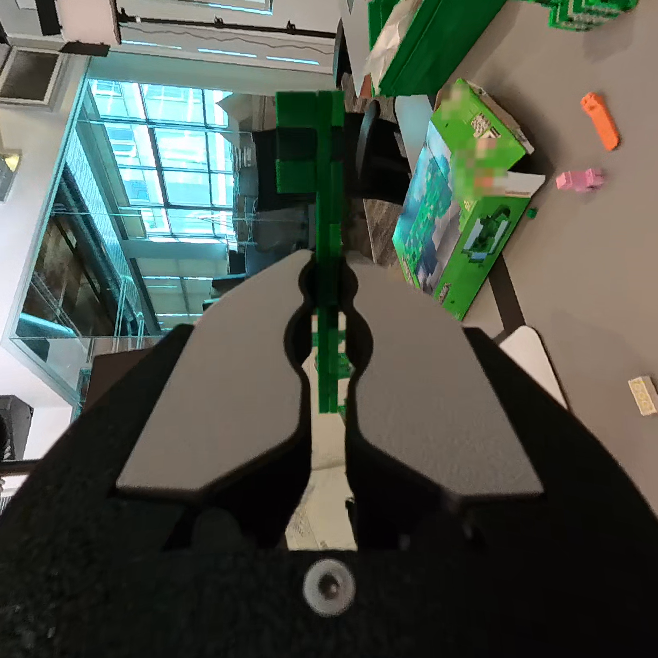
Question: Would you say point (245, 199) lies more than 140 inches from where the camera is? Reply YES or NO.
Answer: YES

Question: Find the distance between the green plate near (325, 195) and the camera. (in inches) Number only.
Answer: 4.3

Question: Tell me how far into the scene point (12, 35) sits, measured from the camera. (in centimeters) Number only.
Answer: 339.0

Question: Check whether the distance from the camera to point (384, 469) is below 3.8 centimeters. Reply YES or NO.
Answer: NO

